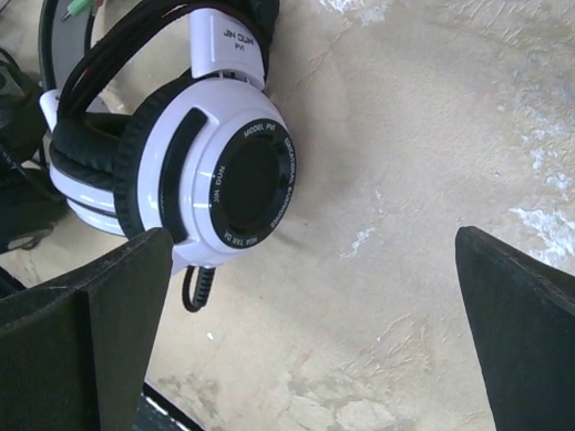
the white-and-black headset @ 180,167 lateral side vs the fingertips: Left
remaining stroke from fingertips to the white-and-black headset @ 180,167: 5.9 cm
